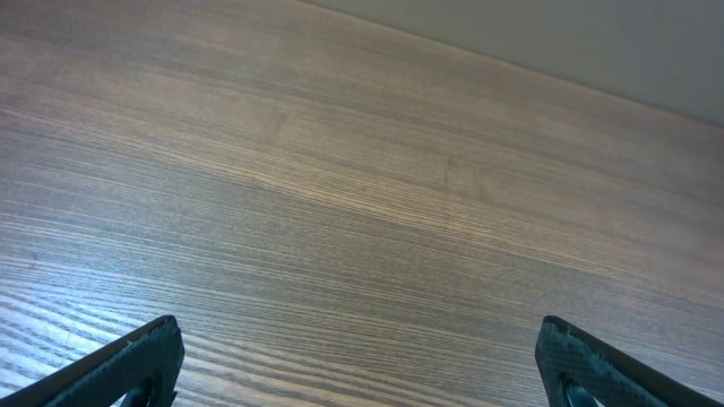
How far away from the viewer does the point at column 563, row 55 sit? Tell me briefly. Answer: The range from the camera to the point at column 563, row 55 is 55.6cm.
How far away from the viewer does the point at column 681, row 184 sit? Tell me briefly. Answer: The range from the camera to the point at column 681, row 184 is 44.5cm.
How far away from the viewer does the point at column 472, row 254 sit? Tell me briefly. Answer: The range from the camera to the point at column 472, row 254 is 29.5cm.
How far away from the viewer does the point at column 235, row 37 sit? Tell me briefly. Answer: The range from the camera to the point at column 235, row 37 is 43.4cm.
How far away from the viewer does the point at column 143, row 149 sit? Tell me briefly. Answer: The range from the camera to the point at column 143, row 149 is 28.8cm.
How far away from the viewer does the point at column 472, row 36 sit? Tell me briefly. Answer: The range from the camera to the point at column 472, row 36 is 55.5cm.
